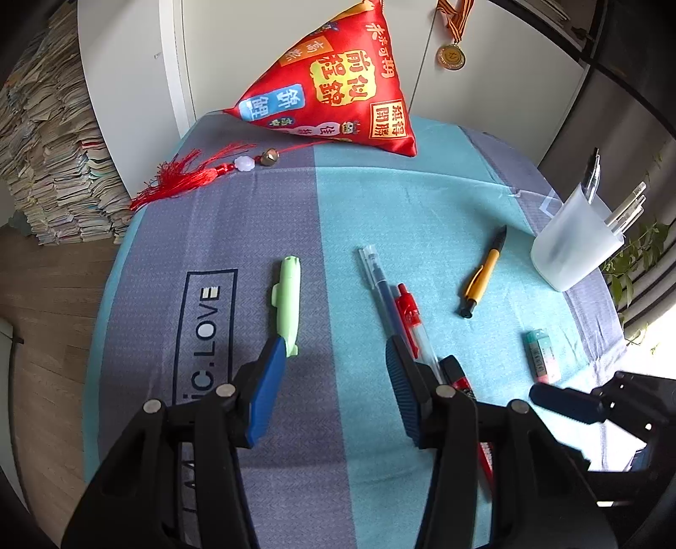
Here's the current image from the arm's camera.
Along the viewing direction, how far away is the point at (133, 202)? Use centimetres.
around 19.7 centimetres
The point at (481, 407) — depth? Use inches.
around 2.7 inches
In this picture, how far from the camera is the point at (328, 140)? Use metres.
around 0.272 metres
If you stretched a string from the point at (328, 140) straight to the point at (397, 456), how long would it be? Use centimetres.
around 30.5 centimetres
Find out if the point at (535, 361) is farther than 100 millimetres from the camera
yep
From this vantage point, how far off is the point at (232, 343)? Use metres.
around 0.147 metres
